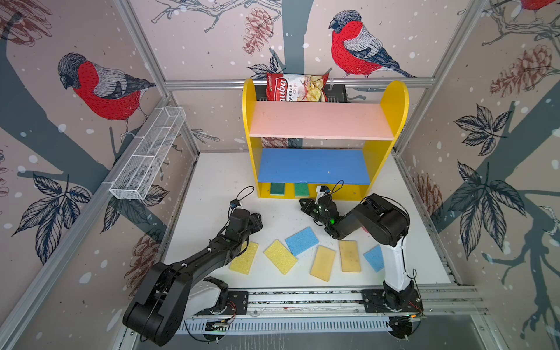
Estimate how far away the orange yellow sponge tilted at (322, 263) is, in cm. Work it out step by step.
Edges: (319, 278), (326, 248)
Real size ≈ 11.6 cm
Apparent size = √((326 - 319)² + (278 - 248)²) = 31 px
Focal length ≈ 210 px
Distance = focal length × real size / apparent size = 210 × 11.6 / 31 = 78.6 cm
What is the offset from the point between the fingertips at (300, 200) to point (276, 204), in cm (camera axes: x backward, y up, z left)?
-0.8, -1.9, 11.2
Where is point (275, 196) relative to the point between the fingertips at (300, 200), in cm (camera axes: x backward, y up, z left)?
-2.5, 1.6, 12.0
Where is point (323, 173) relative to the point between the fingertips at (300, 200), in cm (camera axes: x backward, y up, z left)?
5.2, 13.0, -10.1
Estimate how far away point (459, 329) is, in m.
0.70
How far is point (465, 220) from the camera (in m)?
0.81
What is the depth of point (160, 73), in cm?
89.9
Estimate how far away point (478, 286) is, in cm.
78.6
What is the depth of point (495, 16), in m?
0.68
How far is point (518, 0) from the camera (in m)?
0.61
